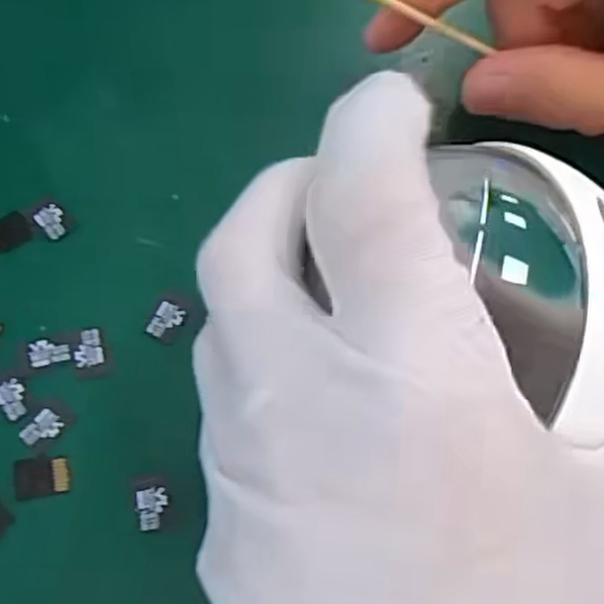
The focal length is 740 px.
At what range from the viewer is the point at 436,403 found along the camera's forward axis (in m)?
0.113

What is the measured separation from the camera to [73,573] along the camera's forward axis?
0.186 metres

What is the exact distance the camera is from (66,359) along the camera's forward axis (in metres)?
0.208

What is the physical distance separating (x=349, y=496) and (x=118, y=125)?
160mm

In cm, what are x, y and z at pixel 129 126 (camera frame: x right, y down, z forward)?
(-5.4, -5.4, 23.1)

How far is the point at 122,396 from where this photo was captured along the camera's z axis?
0.204 meters

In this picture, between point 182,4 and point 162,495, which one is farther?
point 182,4

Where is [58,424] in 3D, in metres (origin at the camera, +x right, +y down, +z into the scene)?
(-0.068, 0.034, 0.200)

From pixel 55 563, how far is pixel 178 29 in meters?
0.161

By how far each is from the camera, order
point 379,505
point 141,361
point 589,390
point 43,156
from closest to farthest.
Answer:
1. point 379,505
2. point 589,390
3. point 141,361
4. point 43,156

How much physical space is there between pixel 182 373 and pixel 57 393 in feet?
0.117

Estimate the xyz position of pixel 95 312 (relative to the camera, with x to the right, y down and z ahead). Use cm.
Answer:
(-6.1, 0.3, 21.4)

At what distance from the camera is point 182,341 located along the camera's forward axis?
0.211m

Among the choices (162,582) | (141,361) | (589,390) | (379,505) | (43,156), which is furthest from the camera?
(43,156)

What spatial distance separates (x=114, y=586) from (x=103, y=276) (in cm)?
8.9

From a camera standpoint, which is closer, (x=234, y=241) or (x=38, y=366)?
(x=234, y=241)

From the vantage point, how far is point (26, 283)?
0.711 feet

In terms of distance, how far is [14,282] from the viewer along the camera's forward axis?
0.217m

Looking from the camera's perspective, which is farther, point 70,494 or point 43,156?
point 43,156

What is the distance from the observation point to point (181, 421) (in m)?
0.202

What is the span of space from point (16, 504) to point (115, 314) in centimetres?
6.0

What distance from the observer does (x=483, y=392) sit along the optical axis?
0.377ft

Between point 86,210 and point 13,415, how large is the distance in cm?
6.6
